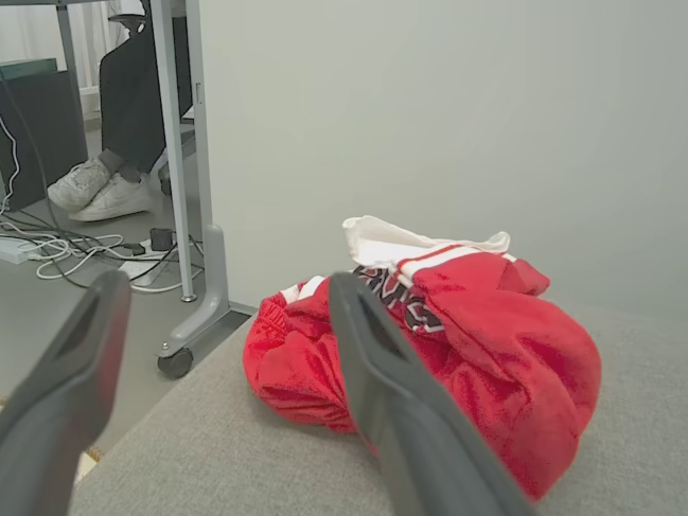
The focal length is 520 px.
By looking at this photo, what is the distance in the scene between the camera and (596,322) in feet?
1.522

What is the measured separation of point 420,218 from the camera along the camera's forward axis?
0.822 meters

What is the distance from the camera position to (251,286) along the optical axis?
100.5cm

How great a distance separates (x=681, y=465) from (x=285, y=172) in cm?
68.7

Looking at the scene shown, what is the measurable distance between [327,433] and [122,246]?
1.245 m

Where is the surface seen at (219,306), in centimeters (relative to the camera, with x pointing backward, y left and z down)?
(-102.3, 24.8, 9.9)

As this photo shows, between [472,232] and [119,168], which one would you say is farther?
[119,168]

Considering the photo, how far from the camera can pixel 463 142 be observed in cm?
75.9

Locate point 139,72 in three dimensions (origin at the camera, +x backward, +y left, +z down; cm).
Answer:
(-152.9, 63.2, -58.3)

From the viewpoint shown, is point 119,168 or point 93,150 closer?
point 119,168

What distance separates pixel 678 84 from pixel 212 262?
0.754 metres

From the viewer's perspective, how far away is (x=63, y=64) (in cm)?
223.3

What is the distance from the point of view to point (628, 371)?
39.2 centimetres

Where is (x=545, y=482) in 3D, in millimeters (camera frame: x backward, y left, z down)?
(-251, -88, 100)

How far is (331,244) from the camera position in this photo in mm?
893

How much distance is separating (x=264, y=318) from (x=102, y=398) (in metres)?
0.320

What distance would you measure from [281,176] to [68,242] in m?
0.905

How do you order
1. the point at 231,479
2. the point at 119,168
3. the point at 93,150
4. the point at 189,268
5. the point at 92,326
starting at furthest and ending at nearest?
the point at 93,150, the point at 119,168, the point at 189,268, the point at 231,479, the point at 92,326

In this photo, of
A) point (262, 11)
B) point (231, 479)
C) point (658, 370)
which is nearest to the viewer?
point (231, 479)

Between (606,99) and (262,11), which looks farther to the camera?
(262,11)

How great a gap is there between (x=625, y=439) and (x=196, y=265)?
1.090 metres

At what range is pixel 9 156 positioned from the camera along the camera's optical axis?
1.592 meters

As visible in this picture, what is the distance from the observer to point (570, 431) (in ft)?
0.799
